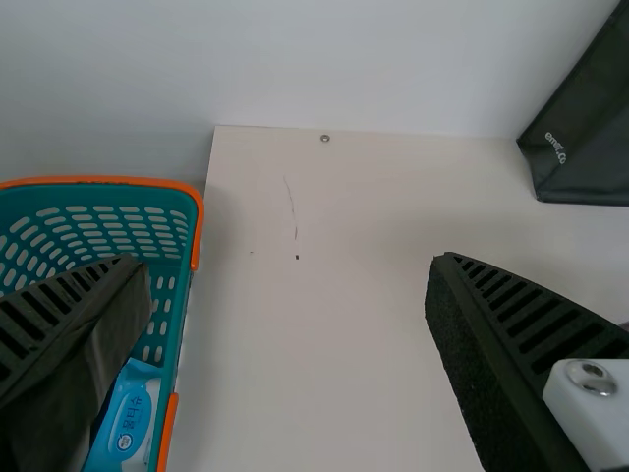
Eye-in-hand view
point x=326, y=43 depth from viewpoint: 19.1 inches.
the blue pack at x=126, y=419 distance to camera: 18.0 inches.
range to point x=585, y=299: 19.5 inches.
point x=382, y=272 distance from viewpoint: 19.4 inches.
